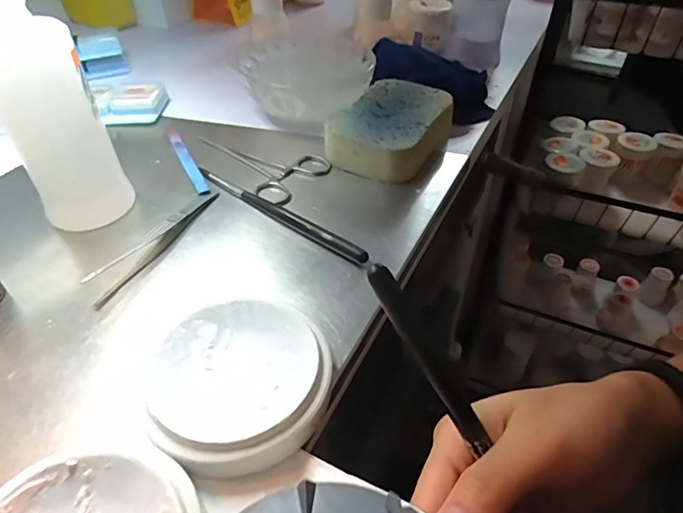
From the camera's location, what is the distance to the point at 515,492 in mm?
165

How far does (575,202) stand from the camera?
68.8 cm

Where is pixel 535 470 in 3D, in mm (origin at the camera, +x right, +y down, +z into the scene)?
(68, 75, 168)

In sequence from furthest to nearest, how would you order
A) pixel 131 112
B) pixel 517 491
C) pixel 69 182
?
pixel 131 112
pixel 69 182
pixel 517 491

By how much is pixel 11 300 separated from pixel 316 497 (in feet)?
0.84

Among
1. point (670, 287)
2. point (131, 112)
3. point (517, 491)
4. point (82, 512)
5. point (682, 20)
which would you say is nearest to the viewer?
point (517, 491)

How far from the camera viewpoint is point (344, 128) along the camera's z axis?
37.0 cm

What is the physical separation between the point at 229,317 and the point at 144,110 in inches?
11.22

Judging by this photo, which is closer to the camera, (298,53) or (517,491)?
(517,491)

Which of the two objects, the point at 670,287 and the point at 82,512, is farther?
the point at 670,287

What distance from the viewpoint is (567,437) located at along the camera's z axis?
17.5 cm

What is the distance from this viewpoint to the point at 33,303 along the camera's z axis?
0.932 ft

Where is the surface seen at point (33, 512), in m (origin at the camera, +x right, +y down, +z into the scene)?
(-0.118, 0.098, 0.185)

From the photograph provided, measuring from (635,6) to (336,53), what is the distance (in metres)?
0.35

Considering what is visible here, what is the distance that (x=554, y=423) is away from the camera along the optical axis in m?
0.18

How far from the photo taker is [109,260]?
31.4cm

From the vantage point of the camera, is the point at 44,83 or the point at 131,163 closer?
the point at 44,83

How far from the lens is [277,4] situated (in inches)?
22.26

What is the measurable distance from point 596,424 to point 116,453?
0.19 m

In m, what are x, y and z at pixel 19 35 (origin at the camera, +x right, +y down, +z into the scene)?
(-0.177, -0.121, 0.264)

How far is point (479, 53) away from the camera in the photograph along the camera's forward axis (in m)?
0.55

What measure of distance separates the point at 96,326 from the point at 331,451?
0.698ft

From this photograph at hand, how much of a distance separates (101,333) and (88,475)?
0.302ft
